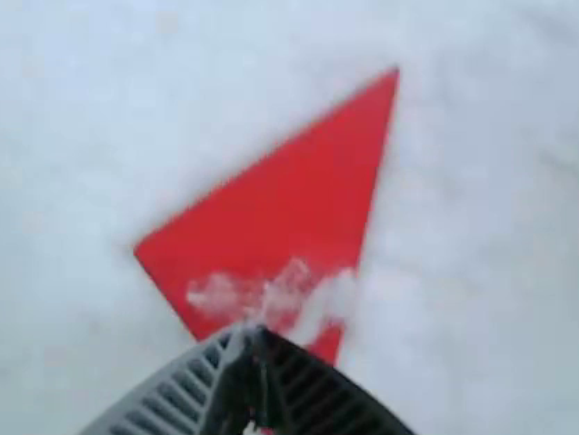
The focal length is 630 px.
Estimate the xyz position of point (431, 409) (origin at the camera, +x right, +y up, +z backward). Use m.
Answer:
(0.033, -0.044, -0.144)

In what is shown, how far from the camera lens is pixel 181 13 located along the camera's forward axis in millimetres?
126

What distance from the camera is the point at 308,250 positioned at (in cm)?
13.5

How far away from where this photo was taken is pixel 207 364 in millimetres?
109

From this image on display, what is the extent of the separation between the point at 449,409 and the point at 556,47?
0.081 meters

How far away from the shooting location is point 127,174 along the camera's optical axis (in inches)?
5.34

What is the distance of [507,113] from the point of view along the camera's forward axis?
126mm

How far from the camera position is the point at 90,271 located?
0.142 meters

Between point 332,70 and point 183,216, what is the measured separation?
4.4cm

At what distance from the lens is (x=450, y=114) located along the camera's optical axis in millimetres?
127

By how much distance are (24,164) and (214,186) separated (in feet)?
0.137

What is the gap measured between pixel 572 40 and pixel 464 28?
0.021 metres

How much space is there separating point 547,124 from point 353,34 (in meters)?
0.043

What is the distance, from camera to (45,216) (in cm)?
14.0

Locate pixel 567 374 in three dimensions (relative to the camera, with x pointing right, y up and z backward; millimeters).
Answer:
(61, -35, -139)

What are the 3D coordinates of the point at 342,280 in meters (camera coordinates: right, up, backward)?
(0.012, -0.014, -0.137)

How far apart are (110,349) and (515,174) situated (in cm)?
9.9

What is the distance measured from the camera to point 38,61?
0.430ft
